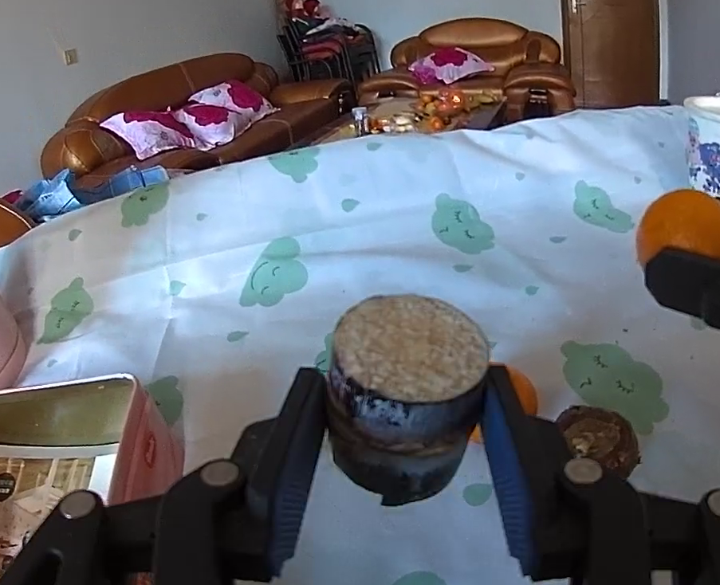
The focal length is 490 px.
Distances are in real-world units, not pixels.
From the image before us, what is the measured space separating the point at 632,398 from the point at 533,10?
423.0 cm

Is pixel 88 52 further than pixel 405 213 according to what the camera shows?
Yes

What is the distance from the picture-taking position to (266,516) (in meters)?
0.074

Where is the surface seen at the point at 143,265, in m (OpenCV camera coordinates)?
(-0.166, -0.018, 0.348)

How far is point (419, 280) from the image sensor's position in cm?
30.9

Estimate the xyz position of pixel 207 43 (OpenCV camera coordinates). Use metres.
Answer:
(-1.201, -1.863, 3.243)

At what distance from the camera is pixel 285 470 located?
0.275 feet

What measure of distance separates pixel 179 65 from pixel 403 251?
3089mm

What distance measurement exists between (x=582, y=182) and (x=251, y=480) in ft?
1.243

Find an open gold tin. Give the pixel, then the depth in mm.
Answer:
(17,414), 201 mm

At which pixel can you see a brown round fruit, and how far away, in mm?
[600,441], 158 mm

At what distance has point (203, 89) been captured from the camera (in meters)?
2.845

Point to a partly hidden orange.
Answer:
[524, 390]

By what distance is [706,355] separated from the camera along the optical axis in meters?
0.205

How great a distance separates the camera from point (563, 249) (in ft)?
1.053

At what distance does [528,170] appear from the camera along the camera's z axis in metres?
0.377

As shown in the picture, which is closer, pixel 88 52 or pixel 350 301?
pixel 350 301

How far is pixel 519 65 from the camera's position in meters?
3.174

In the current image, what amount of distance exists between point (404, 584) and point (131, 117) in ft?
8.342
